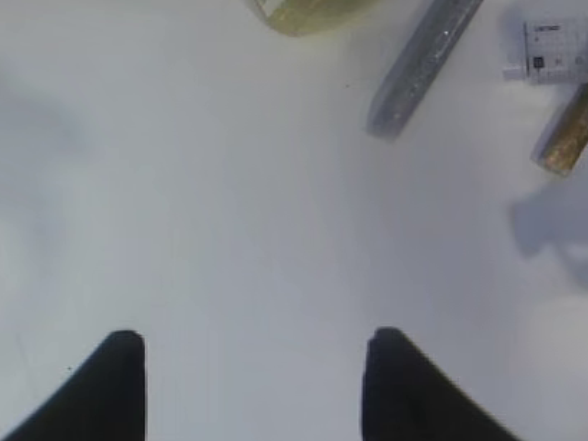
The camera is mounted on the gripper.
Question: Which is closer to where the photo was taken from, the silver glue pen at (452, 16) or the point at (389, 345)? Reply in plain English.
Answer: the point at (389, 345)

Question: Range to the gold glue pen at (587, 114) in metres? Reply in plain English.
Answer: Close to 0.349 m.

Question: Distance of the gold glue pen at (587, 114) relative to the silver glue pen at (452, 16) in metres? Reply in plain English.
Answer: Just about 0.082 m.

Question: I want to know how far the point at (389, 345) is from the point at (260, 171). I need it in metres. Reply in plain English.
Answer: Roughly 0.210 m.

Question: Report the depth value at the point at (313, 321). I need it in metres. Reply in plain English.
Answer: Close to 0.324 m.

Question: How far is the point at (324, 292) from me, looking through this camera in metres? Reply in plain English.
Answer: About 0.325 m.

Question: If you stretched a string from the point at (329, 392) straight to the point at (313, 321), how long would it be in metres? Reply in plain English.
Answer: It's about 0.033 m.

Question: depth from camera for the point at (544, 275)
I need it in metres. Reply in plain English.
Answer: It's roughly 0.350 m from the lens.

